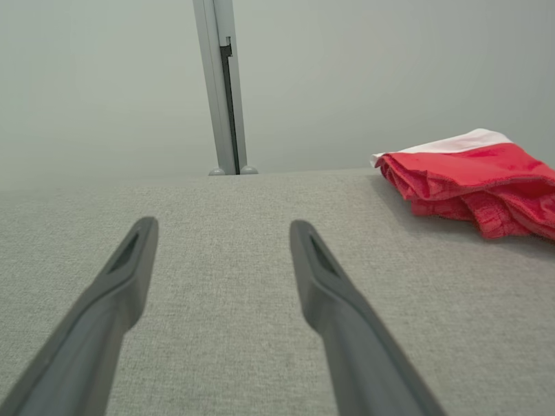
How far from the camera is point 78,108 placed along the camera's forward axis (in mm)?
638

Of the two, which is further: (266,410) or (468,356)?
(468,356)

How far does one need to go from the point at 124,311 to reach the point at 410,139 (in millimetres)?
687

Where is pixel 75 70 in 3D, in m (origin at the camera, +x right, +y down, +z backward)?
(-0.395, -0.271, -0.601)

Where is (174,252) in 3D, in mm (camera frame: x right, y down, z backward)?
(-89, 37, -277)

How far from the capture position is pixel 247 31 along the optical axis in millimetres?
577

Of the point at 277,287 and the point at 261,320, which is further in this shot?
the point at 277,287

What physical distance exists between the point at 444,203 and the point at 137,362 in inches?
10.20

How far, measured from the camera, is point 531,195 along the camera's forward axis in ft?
0.85

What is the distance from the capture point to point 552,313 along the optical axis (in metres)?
0.23

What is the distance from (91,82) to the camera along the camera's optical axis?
0.61 metres

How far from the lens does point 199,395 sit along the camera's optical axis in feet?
0.58

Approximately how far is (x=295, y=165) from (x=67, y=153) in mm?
506

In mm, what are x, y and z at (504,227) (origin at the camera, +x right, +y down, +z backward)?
(166, 15, -271)

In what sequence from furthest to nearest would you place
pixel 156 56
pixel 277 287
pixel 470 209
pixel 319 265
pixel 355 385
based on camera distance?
pixel 156 56 → pixel 470 209 → pixel 277 287 → pixel 319 265 → pixel 355 385

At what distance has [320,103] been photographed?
2.110 ft

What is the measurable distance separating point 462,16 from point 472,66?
0.08m

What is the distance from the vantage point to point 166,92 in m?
0.63

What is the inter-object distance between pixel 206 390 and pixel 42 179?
77.4 cm

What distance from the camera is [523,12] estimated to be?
0.57m

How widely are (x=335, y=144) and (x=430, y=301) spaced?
49.0 cm

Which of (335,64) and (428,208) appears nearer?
(428,208)

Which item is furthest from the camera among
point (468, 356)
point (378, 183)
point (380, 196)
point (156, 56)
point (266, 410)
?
point (156, 56)
